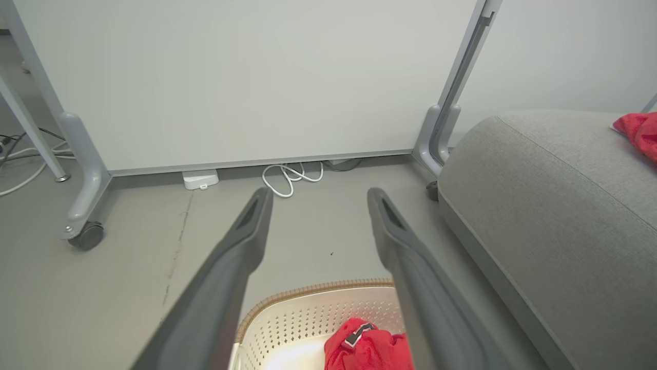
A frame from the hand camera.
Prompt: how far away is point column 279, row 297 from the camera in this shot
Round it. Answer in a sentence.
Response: It's about 0.36 meters away.

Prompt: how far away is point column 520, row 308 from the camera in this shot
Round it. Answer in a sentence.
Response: It's about 0.44 meters away.

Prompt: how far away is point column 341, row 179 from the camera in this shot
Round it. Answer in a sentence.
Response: It's about 0.83 meters away.

